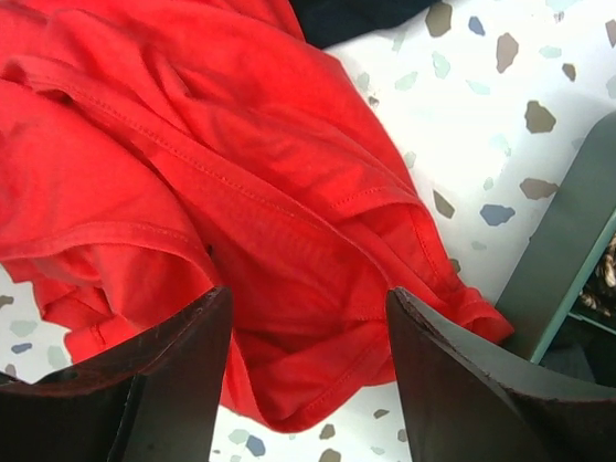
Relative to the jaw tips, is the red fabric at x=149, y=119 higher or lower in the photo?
higher
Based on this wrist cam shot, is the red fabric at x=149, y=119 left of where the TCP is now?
yep
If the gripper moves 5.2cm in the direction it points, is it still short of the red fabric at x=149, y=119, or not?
yep
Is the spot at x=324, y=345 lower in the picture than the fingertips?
yep
